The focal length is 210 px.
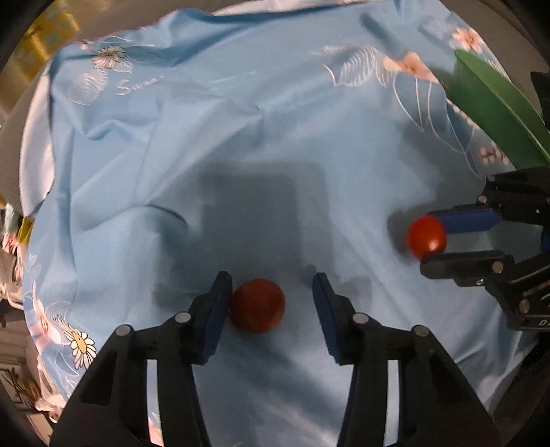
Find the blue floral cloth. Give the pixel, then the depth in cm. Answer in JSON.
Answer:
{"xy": [240, 137], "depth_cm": 14.1}

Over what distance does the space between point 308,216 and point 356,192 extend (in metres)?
0.040

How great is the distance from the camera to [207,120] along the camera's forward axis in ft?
0.476

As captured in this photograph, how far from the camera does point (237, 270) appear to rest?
134 mm

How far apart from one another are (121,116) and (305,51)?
0.263 metres

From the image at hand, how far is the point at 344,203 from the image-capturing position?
5.59 inches

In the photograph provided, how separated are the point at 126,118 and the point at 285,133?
21.1cm

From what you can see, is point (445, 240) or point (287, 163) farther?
point (287, 163)

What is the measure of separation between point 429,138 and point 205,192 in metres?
0.212

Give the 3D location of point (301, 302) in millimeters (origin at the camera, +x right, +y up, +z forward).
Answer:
(16, -48, 124)

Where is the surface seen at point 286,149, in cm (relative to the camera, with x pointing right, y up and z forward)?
(0.8, 5.9, 15.8)

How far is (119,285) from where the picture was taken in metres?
0.113

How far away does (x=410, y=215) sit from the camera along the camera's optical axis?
0.438 ft

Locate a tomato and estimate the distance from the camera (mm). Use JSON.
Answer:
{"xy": [257, 305], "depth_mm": 104}

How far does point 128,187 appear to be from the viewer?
161mm

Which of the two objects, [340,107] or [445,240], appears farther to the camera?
[340,107]

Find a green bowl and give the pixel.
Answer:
(494, 113)

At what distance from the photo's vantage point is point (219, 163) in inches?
5.63

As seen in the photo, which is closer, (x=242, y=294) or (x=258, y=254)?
(x=242, y=294)

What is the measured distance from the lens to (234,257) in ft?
0.449
